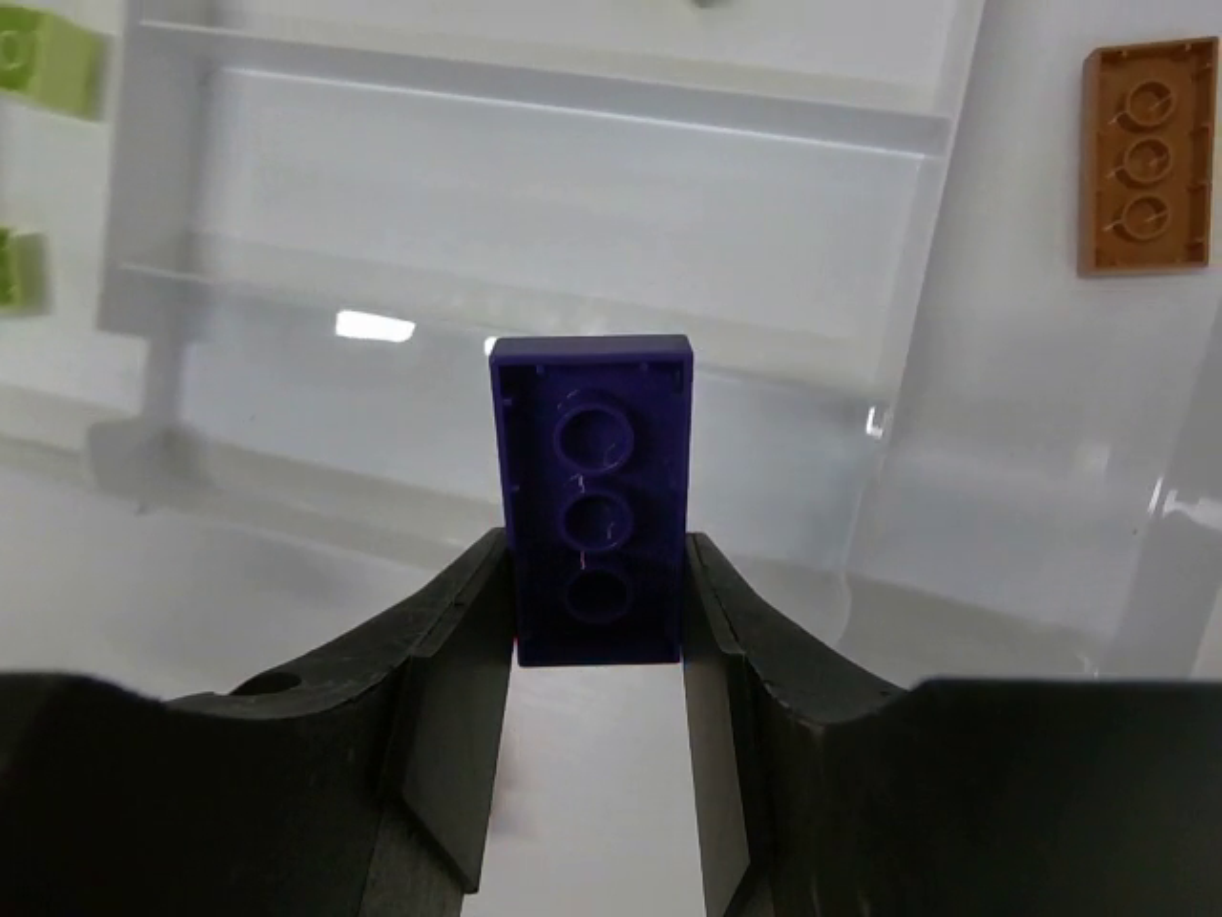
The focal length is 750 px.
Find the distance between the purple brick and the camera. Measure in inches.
approx. 5 inches
